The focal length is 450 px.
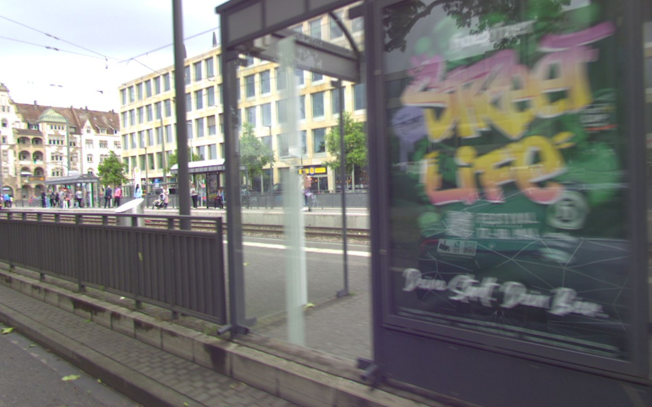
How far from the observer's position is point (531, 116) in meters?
2.07

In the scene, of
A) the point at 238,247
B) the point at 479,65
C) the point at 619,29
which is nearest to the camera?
the point at 619,29

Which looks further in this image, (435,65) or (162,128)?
(162,128)

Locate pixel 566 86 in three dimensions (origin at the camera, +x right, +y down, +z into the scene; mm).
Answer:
(1055, -501, 1955)

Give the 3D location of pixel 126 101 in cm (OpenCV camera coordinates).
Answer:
(-3318, -1644, 7342)

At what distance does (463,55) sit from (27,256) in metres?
7.09

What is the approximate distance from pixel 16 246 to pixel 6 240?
64 centimetres

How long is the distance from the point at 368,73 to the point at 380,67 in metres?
0.08

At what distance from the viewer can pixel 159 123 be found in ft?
219

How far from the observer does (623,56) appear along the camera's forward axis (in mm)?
1781

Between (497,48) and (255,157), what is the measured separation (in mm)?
42326

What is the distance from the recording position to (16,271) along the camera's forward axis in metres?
6.99

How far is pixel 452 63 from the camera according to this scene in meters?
2.27

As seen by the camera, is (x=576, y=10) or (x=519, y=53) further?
(x=519, y=53)

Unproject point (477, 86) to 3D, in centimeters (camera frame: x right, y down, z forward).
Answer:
(76, -57, 222)

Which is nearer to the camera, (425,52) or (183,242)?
(425,52)

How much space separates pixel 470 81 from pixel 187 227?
294 centimetres

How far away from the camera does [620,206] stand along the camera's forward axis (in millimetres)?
1817

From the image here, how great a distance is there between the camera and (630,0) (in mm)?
1721

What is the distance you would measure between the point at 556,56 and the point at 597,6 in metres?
0.23

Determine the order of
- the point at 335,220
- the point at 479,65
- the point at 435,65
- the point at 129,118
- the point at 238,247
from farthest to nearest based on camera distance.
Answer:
the point at 129,118
the point at 335,220
the point at 238,247
the point at 435,65
the point at 479,65

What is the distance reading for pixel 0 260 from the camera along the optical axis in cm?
759

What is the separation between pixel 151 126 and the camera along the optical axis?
225 ft
